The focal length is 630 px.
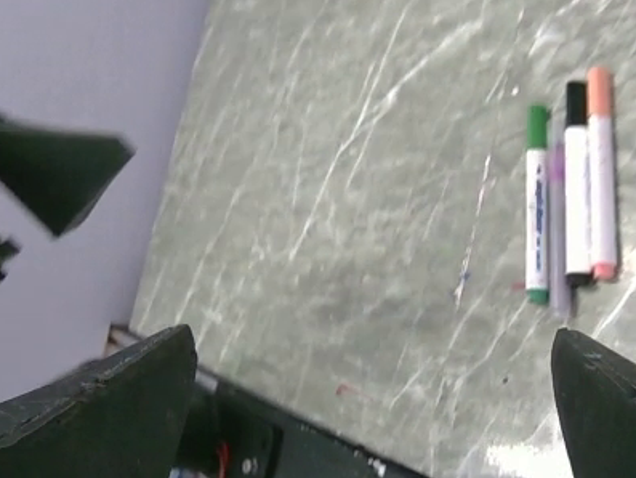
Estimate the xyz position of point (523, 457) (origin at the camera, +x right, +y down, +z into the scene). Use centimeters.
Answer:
(11.5, 12.3, 33.7)

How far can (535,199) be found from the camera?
14.36 inches

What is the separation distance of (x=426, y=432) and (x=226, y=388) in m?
0.247

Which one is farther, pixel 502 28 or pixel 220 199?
pixel 220 199

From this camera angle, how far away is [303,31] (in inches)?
24.84

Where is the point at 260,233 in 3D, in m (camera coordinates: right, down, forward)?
(-0.053, -0.005, 0.609)

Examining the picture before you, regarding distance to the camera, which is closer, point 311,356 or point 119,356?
point 119,356

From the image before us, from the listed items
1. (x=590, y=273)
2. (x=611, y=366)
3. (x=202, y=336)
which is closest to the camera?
(x=611, y=366)

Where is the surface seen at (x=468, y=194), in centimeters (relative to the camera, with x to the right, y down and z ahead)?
(10.1, -3.0, 41.5)

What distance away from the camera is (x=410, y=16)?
19.99 inches

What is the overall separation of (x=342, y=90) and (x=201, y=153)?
0.807ft

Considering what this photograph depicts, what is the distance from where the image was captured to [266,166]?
24.75 inches

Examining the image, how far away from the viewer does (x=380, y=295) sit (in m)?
0.460

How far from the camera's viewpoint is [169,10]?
83.3cm

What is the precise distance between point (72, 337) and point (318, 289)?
0.413m

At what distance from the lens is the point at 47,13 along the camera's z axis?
75.6cm

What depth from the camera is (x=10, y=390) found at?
0.758 meters

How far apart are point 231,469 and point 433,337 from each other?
0.783ft

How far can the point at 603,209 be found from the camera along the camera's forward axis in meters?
0.325

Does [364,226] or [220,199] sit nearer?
[364,226]

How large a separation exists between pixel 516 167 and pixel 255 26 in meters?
0.423

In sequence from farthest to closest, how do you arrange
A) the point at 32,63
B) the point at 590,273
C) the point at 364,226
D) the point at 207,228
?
the point at 32,63, the point at 207,228, the point at 364,226, the point at 590,273

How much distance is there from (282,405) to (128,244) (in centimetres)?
38.5
